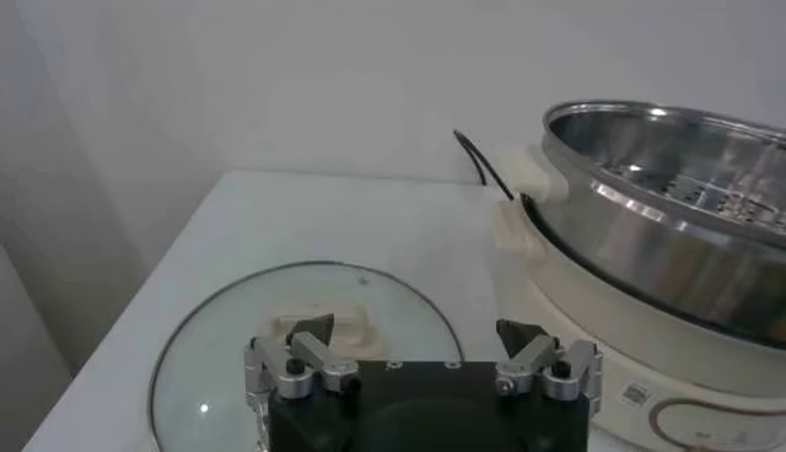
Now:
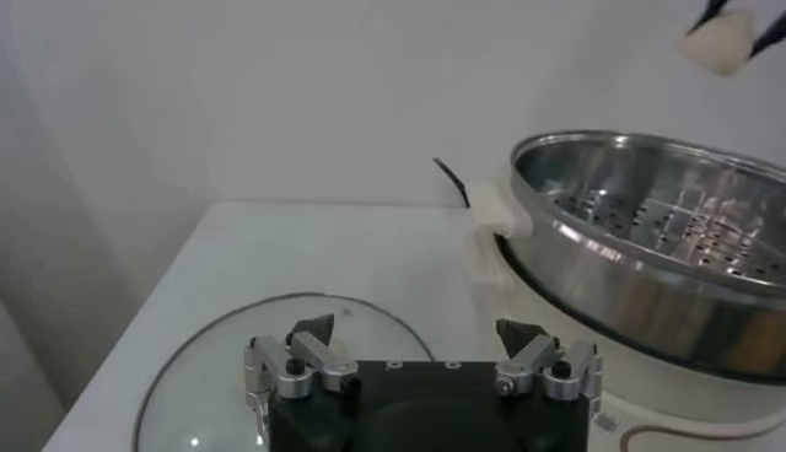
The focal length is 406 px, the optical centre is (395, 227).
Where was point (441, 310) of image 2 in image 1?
[459, 283]
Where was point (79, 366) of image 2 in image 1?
[88, 333]
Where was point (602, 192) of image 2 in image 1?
[632, 167]
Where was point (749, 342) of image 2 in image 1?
out of view
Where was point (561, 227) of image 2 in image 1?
[600, 187]
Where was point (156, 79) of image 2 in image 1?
[175, 40]
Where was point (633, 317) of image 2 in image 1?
[673, 281]
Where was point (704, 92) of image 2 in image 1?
[736, 74]
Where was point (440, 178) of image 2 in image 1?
[458, 155]
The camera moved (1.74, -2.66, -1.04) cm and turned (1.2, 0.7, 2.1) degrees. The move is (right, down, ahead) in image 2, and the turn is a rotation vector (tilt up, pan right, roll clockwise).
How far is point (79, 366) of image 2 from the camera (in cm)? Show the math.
In image 1: (88, 333)
Lens distortion: small
Without the rotation = (88, 333) rotated by (-1.2, -0.7, -2.1) degrees = (83, 355)
Disparity in y = 355 - 366 = -11 px
Pixels from centre = 355 - 227 = 128 px
Depth = (focal length · move down - pixels from centre · move ahead) / disparity = (406 · (-2.66) - 128 · (-1.04)) / (-11) = (-1079.96 - (-133.12)) / (-11) = -946.84 / (-11) = 86.1 cm
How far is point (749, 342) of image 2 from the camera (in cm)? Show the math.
In image 1: out of view, so can't triangulate
Depth by eye ≈ 24.8 cm
